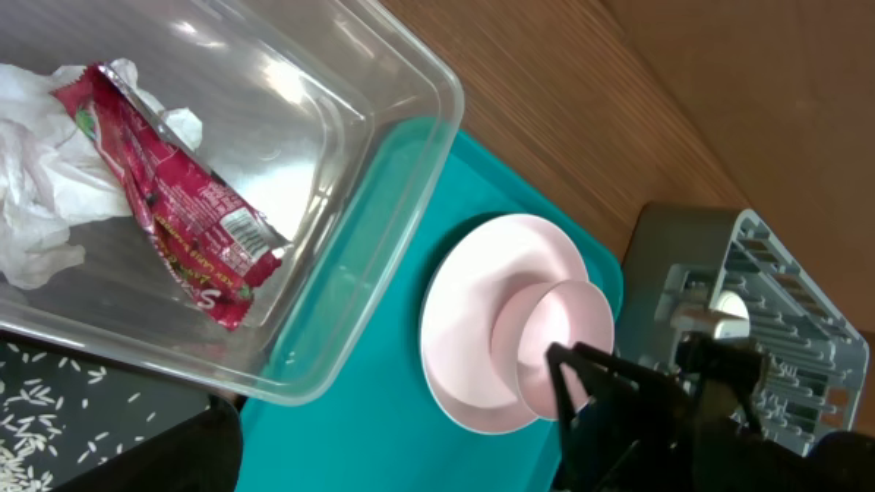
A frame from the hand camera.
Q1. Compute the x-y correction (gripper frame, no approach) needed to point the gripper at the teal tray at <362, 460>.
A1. Left by 8.1 cm; down by 21.4 cm.

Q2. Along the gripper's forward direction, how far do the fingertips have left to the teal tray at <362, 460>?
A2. ~18.2 cm.

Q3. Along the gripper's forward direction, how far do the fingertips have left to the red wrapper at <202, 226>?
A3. ~16.8 cm.

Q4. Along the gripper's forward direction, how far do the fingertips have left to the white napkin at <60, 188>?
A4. ~13.7 cm.

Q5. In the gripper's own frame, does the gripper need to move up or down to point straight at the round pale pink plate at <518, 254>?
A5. Down.

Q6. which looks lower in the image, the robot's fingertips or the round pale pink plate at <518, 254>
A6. The robot's fingertips.

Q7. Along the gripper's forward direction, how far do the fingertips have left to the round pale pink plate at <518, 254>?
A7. ~30.7 cm.

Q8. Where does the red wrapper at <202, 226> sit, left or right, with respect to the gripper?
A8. Left.

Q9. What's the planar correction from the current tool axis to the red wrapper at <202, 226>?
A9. Left by 14.5 cm; down by 2.2 cm.

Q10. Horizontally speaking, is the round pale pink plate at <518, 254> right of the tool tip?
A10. Yes.

